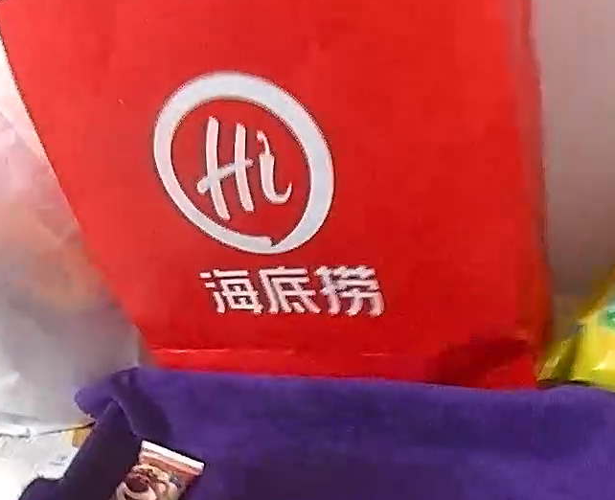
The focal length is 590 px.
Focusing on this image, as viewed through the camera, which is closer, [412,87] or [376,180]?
[412,87]

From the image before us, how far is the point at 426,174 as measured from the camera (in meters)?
0.22

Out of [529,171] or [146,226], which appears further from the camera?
[146,226]

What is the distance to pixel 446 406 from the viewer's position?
0.26m

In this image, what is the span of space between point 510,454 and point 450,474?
30 mm

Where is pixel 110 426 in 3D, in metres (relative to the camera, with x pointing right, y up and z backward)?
(-0.122, -0.095, -0.328)

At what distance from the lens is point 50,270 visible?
1.112 ft

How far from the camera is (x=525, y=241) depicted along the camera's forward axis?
0.732ft

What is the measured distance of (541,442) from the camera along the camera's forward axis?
23.9 cm

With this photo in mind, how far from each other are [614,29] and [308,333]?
0.744 ft

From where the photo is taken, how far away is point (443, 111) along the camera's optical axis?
20.2cm

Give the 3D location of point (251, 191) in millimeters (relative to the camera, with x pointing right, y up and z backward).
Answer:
(-24, 25, -249)

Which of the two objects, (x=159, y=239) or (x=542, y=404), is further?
(x=159, y=239)

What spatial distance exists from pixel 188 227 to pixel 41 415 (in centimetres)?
20.2

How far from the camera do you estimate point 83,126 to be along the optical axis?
0.26 m

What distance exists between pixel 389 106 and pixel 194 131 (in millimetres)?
83

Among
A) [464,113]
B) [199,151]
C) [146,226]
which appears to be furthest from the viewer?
[146,226]

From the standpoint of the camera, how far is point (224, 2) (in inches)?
8.15

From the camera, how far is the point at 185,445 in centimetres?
32.8

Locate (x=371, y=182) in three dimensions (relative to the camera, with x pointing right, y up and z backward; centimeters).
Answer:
(2.3, 2.6, -22.6)

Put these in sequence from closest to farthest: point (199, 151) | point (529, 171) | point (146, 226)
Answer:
point (529, 171), point (199, 151), point (146, 226)

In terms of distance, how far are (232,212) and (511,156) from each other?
12.0 centimetres

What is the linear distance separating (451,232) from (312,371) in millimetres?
113
